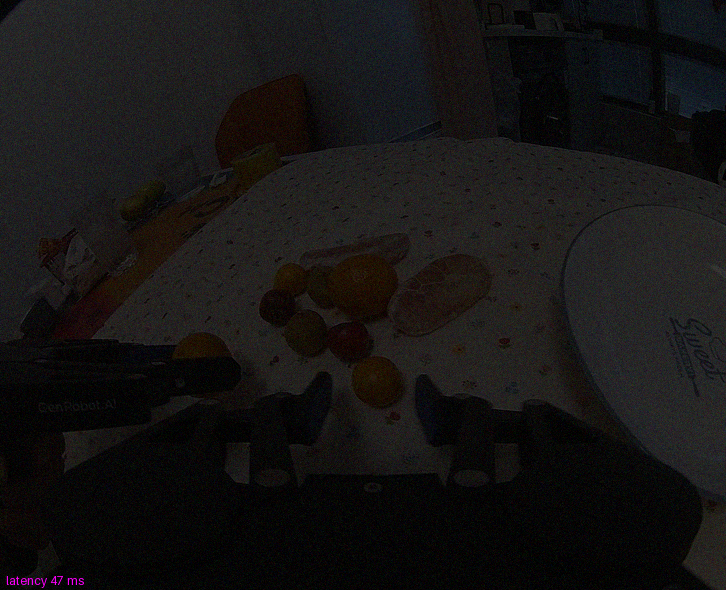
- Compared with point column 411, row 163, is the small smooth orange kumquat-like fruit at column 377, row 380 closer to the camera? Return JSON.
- {"result": true}
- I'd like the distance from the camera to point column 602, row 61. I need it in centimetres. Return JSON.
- {"result_cm": 159.8}
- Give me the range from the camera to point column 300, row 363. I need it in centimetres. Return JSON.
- {"result_cm": 20.8}
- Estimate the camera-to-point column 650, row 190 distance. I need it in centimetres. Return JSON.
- {"result_cm": 25.6}
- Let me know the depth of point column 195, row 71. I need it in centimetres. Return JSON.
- {"result_cm": 94.8}
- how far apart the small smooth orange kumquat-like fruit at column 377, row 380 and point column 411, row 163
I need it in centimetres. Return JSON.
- {"result_cm": 33.2}
